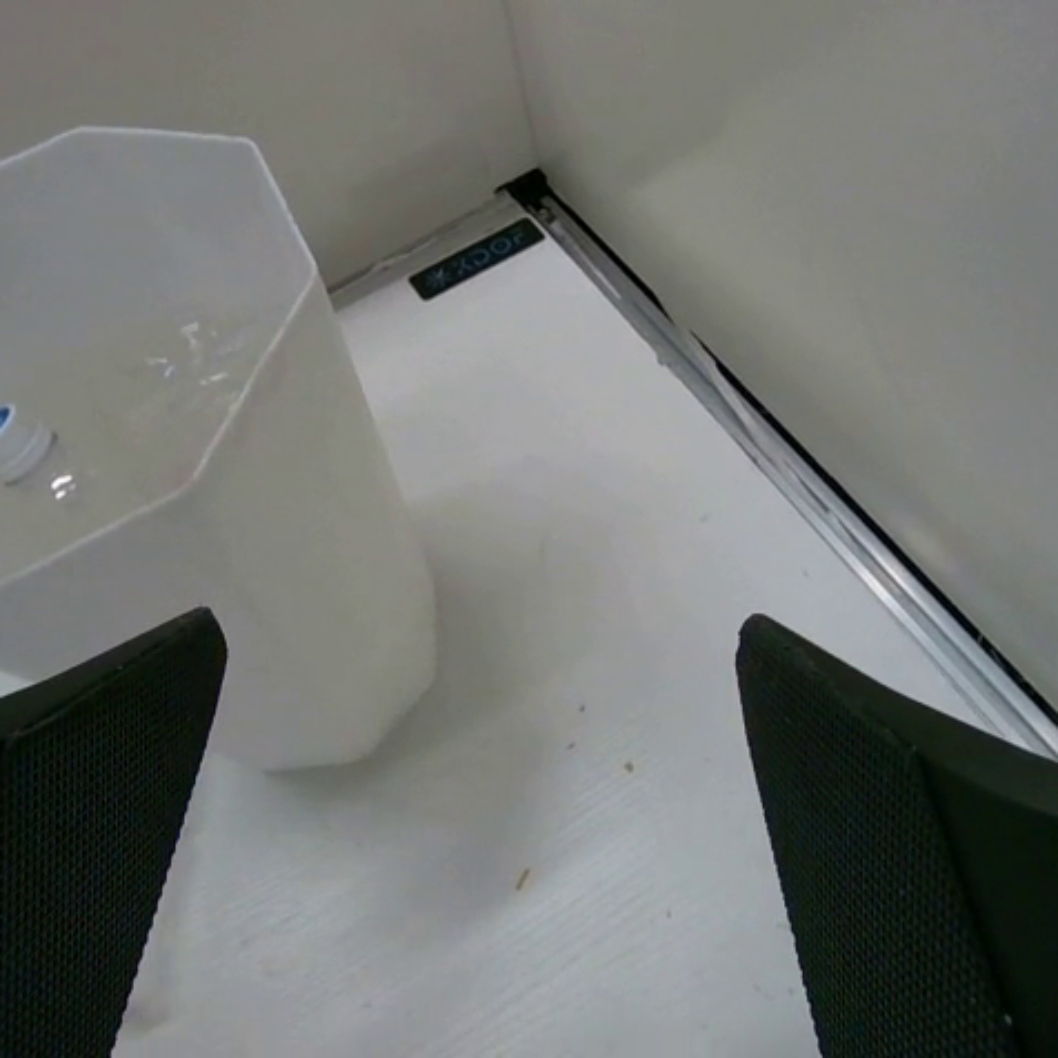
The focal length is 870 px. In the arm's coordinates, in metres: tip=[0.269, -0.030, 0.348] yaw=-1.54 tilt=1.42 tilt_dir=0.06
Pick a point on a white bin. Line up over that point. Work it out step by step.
White bin: pixel (116, 278)
Spot straight below the gripper: (633, 907)
Offset right in the image ≈ -0.199 m
Offset up in the image ≈ 0.238 m
Image right, in the arm's axes = (cos(yaw), sin(yaw)) = (cos(-1.54), sin(-1.54)) = (0.031, -1.000)
Image up, in the arm's axes = (-sin(yaw), cos(yaw)) = (1.000, 0.031)
Move = offset right × image right + offset up × image up = -0.199 × (0.031, -1.000) + 0.238 × (1.000, 0.031) = (0.232, 0.206) m
Goal = tip + move = (0.269, -0.030) + (0.232, 0.206) = (0.501, 0.176) m
Distance to move = √(0.232² + 0.206²) = 0.310 m
Lined up before moving (within 0.02 m)? 0.310 ≥ 0.02, so no
